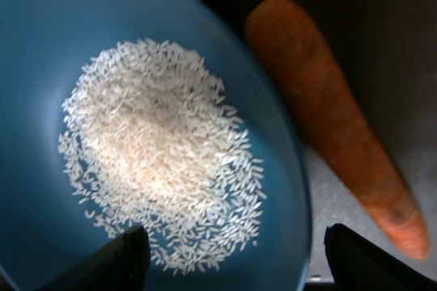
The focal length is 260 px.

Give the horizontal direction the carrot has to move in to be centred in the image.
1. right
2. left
2
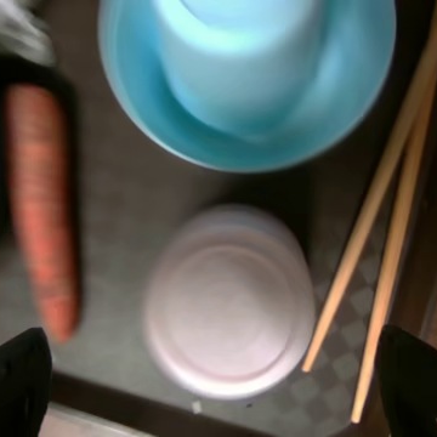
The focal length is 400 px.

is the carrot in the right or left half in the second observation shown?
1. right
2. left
2
